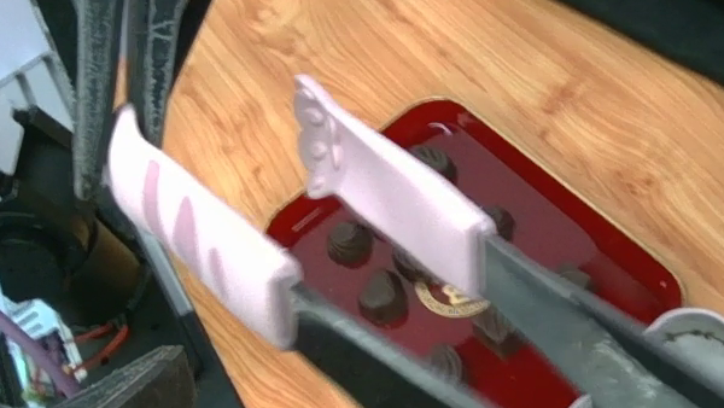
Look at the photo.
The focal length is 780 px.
**Question:** Say the depth of pixel column 480, row 392. I need it in centimeters.
**Answer:** about 42.2 centimeters

**Question:** Work out whether pixel column 16, row 94 or pixel column 634, row 244 is the more distant one.
**Answer:** pixel column 16, row 94

**Question:** how much further back is pixel column 17, row 17 compared to pixel column 0, row 273
I need it in centimeters.
**Answer:** about 27.4 centimeters

**Question:** In this picture, how far from the camera is pixel column 117, row 254 (centimeters)?
**Answer:** about 51.0 centimeters

